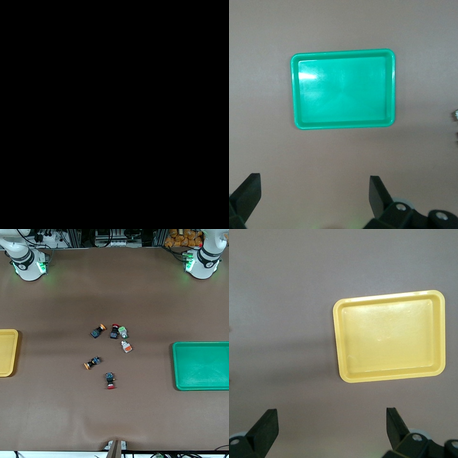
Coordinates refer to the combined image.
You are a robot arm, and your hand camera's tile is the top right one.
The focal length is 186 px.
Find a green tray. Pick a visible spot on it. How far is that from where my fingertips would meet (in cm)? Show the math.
Where the fingertips would meet: at (315, 186), depth: about 16.4 cm
Green tray: at (342, 86), depth: about 62.8 cm
Forward = object depth - fingertip depth = 62.8 - 16.4 = 46.4 cm
Right of the fingertips: about 6.3 cm
Down from the fingertips: about -16.5 cm
Straight-line distance = sqrt(forward^2 + right^2 + down^2) = sqrt(46.4^2 + 6.3^2 + (-16.5)^2) = 49.6 cm
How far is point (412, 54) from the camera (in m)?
0.606
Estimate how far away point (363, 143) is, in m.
0.658
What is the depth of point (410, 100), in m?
0.630
